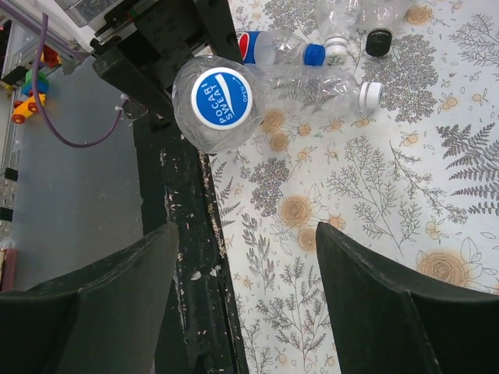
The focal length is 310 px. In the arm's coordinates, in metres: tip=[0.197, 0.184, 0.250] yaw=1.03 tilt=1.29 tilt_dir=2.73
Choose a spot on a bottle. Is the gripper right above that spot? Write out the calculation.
Bottle: pixel (217, 99)
Going straight down, the gripper lands at: (336, 278)
Error right in the image ≈ 0.000 m
Error up in the image ≈ 0.055 m
Image right, in the arm's axes = (cos(yaw), sin(yaw)) = (cos(1.03), sin(1.03)) = (0.515, 0.857)
Image up, in the arm's axes = (-sin(yaw), cos(yaw)) = (-0.857, 0.515)
Move = error right × image right + error up × image up = 0.000 × (0.515, 0.857) + 0.055 × (-0.857, 0.515) = (-0.047, 0.028) m
Target = tip + move = (0.197, 0.184) + (-0.047, 0.028) = (0.150, 0.212) m
Distance to move = √((-0.047)² + 0.028²) = 0.055 m
Lined up (within 0.02 m)? 0.055 ≥ 0.02, so no
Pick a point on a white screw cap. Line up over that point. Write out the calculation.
White screw cap: pixel (371, 91)
Going straight down, the gripper lands at: (336, 278)
Error right in the image ≈ 0.070 m
Error up in the image ≈ 0.200 m
Image right, in the arm's axes = (cos(yaw), sin(yaw)) = (cos(1.03), sin(1.03)) = (0.515, 0.857)
Image up, in the arm's axes = (-sin(yaw), cos(yaw)) = (-0.857, 0.515)
Move = error right × image right + error up × image up = 0.070 × (0.515, 0.857) + 0.200 × (-0.857, 0.515) = (-0.135, 0.163) m
Target = tip + move = (0.197, 0.184) + (-0.135, 0.163) = (0.062, 0.347) m
Distance to move = √((-0.135)² + 0.163²) = 0.212 m
Lined up before the move (within 0.02 m)? 0.212 ≥ 0.02, so no
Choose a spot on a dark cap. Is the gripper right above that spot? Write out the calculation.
Dark cap: pixel (378, 43)
Going straight down, the gripper lands at: (336, 278)
Error right in the image ≈ 0.089 m
Error up in the image ≈ 0.276 m
Image right, in the arm's axes = (cos(yaw), sin(yaw)) = (cos(1.03), sin(1.03)) = (0.515, 0.857)
Image up, in the arm's axes = (-sin(yaw), cos(yaw)) = (-0.857, 0.515)
Move = error right × image right + error up × image up = 0.089 × (0.515, 0.857) + 0.276 × (-0.857, 0.515) = (-0.191, 0.218) m
Target = tip + move = (0.197, 0.184) + (-0.191, 0.218) = (0.006, 0.402) m
Distance to move = √((-0.191)² + 0.218²) = 0.290 m
Lined up (within 0.02 m)? 0.290 ≥ 0.02, so no
